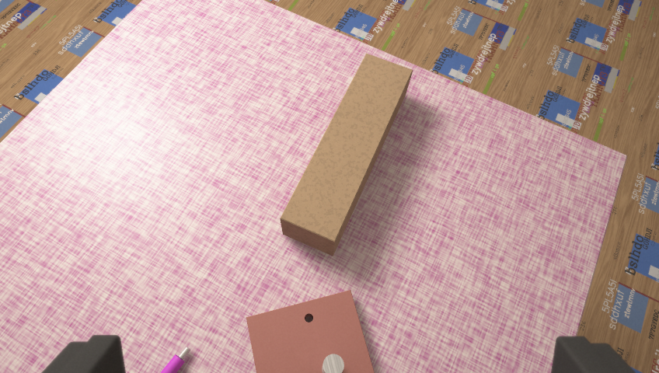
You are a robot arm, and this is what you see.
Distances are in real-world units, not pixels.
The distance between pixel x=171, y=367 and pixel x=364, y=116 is 301 mm.
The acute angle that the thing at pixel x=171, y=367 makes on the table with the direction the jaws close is 54 degrees.
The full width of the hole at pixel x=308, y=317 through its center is 8 mm.
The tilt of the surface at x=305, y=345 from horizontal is 0 degrees.
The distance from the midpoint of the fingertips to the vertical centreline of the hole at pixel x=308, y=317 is 63 mm.
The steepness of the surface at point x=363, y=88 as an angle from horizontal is 0 degrees.
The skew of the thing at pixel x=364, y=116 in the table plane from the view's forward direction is 20 degrees.
